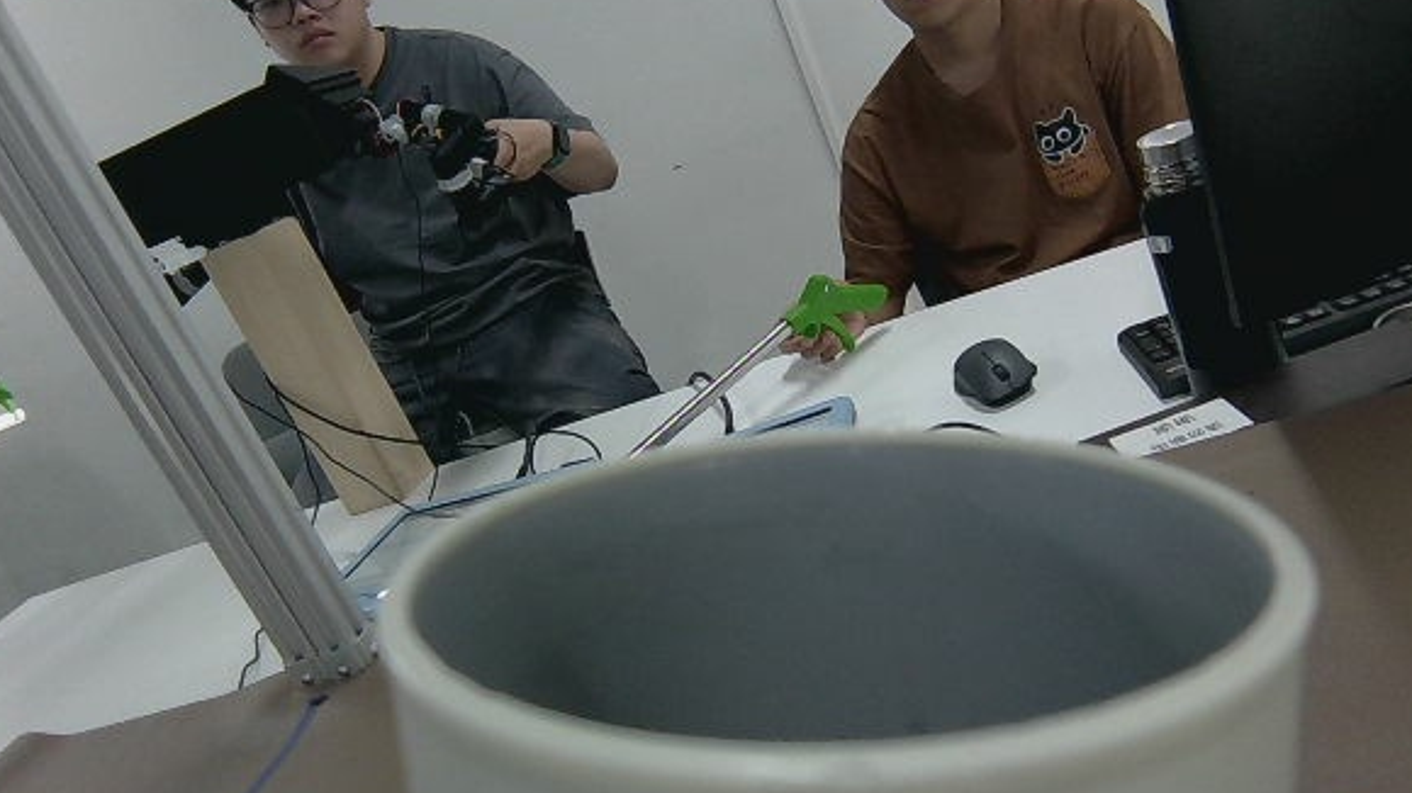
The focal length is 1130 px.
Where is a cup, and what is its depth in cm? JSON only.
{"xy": [867, 784], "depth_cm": 7.6}
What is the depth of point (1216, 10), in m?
0.605
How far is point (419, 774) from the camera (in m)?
0.092
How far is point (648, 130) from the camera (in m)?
2.581
